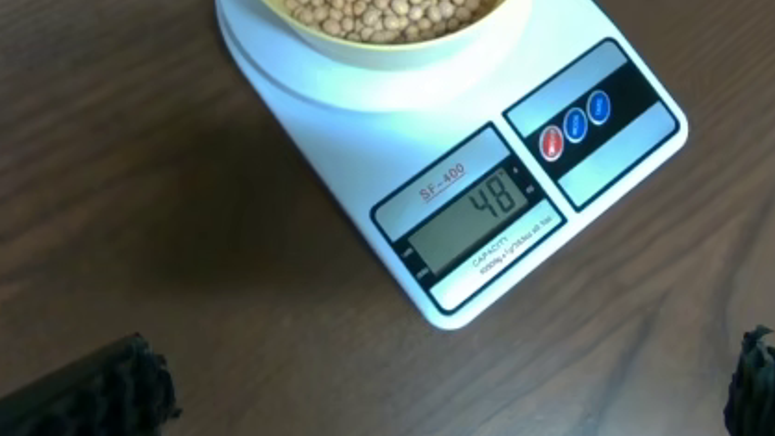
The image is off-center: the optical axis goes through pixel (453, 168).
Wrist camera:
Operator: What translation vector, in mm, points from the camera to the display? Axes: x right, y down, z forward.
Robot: (17, 14, 260)
